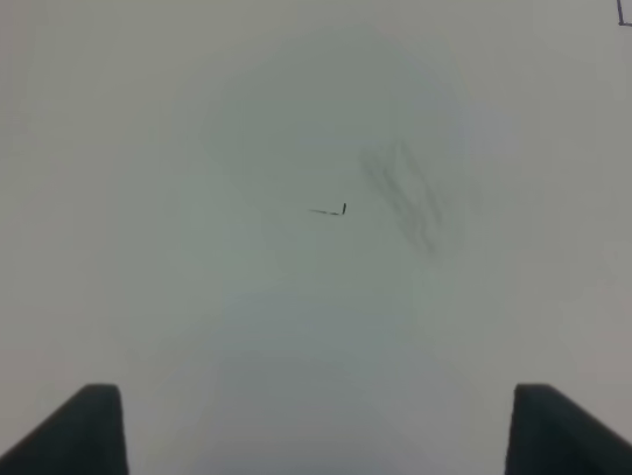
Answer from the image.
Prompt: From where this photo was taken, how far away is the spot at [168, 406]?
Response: around 35cm

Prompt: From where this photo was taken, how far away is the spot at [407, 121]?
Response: around 44cm

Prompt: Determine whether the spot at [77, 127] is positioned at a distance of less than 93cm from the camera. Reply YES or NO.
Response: YES

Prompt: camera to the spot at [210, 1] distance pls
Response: around 47cm

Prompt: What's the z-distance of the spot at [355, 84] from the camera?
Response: around 45cm

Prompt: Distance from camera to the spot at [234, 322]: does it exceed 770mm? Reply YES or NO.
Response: NO

